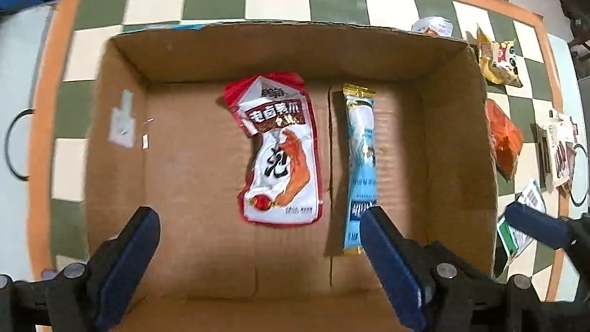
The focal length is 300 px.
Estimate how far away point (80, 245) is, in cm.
28.3
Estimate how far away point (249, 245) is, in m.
0.282
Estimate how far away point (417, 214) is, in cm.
28.8
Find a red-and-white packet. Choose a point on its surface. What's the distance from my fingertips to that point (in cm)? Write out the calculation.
Where the fingertips would meet: at (257, 205), depth: about 13.1 cm
Red-and-white packet: at (270, 106), depth: about 29.4 cm
Forward = object depth - fingertip depth = 29.4 - 13.1 = 16.3 cm
Right of the fingertips: about 1.3 cm
Down from the fingertips: about -5.6 cm
Total distance = sqrt(forward^2 + right^2 + down^2) = sqrt(16.3^2 + 1.3^2 + (-5.6)^2) = 17.3 cm
